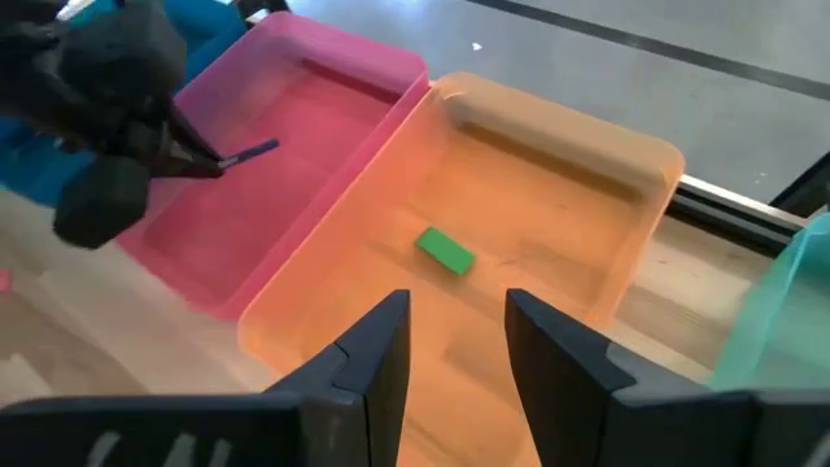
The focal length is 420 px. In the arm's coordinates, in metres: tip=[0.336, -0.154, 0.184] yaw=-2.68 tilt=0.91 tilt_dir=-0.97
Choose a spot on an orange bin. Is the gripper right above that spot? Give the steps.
Orange bin: pixel (649, 161)
Where the gripper would land: (487, 412)
Offset right in the picture ≈ 0.123 m
Offset up in the picture ≈ 0.151 m
Picture right, in the arm's axes = (cos(yaw), sin(yaw)) = (cos(-2.68), sin(-2.68)) = (-0.895, -0.445)
Picture up, in the arm's axes = (-sin(yaw), cos(yaw)) = (0.445, -0.895)
Move = offset right · picture right + offset up · picture up = 0.123 · (-0.895, -0.445) + 0.151 · (0.445, -0.895) = (-0.043, -0.190) m
Goal = tip + move = (0.336, -0.154) + (-0.043, -0.190) = (0.293, -0.344) m
Length of the move = √((-0.043)² + (-0.190)²) = 0.195 m
Lined up (within 0.02 m)? 0.195 ≥ 0.02, so no
